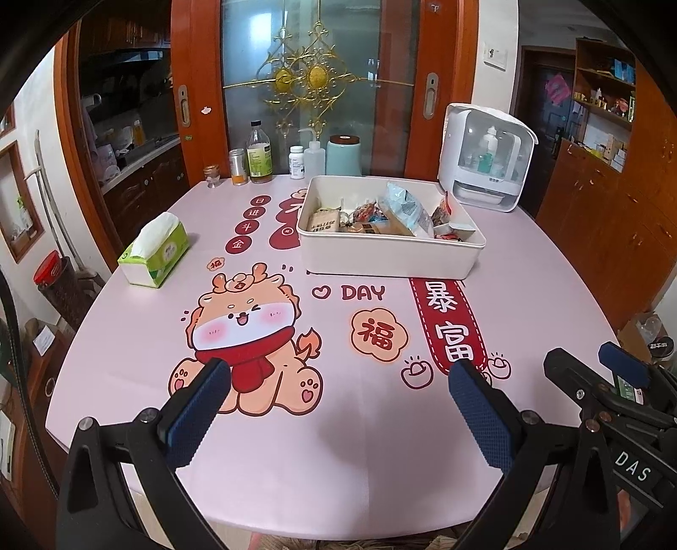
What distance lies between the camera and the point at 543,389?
0.911ft

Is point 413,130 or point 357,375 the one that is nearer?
point 357,375

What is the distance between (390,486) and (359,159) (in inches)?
30.12

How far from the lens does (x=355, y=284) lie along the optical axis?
430mm

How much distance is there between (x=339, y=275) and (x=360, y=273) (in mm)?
37

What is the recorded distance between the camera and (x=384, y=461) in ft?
0.77

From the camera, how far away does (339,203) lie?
59.3 cm

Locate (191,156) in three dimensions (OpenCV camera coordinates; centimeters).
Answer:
(-52.8, -47.3, 75.0)

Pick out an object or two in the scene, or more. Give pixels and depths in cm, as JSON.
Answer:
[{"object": "pink table", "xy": [339, 449], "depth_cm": 24.4}, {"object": "snacks", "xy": [406, 212], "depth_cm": 40.6}, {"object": "white appliance", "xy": [487, 157], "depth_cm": 59.1}, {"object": "mint canister", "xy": [344, 155], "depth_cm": 67.0}, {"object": "white bin", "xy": [389, 254], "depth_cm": 40.2}, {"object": "green tissue box", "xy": [155, 250], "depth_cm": 38.4}]

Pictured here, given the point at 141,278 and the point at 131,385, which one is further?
the point at 141,278

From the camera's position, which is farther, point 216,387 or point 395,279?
point 395,279

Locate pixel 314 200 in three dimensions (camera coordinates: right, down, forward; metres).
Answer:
(-0.049, -0.192, 0.559)

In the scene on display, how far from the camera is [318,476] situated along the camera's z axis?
0.723 ft

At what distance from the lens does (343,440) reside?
9.93 inches

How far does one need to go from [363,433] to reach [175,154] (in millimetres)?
2144

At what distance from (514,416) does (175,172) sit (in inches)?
85.41

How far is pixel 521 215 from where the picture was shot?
0.69m

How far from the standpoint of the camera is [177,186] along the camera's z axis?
1.62 m
